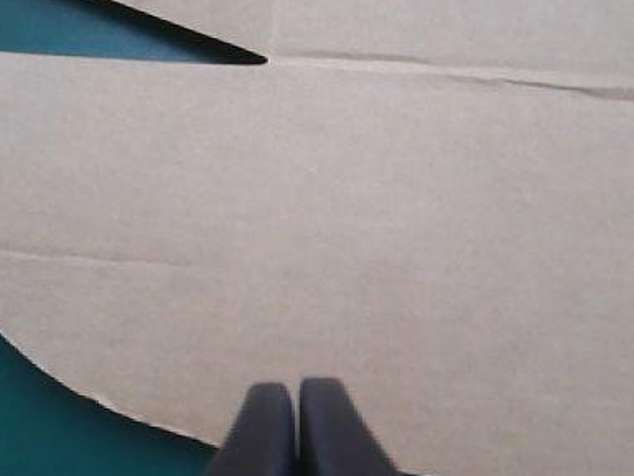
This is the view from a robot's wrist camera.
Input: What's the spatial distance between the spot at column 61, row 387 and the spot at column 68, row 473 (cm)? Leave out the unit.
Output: 2.1
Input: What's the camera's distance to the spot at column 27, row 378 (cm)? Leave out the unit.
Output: 20.7
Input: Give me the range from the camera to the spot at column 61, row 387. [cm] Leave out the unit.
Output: 20.6
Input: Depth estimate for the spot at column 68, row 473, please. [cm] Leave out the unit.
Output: 20.1
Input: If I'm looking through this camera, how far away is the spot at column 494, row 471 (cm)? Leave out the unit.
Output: 18.9
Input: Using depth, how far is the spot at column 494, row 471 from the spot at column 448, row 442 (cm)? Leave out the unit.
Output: 1.2
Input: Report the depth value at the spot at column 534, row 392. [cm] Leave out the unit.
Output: 19.2
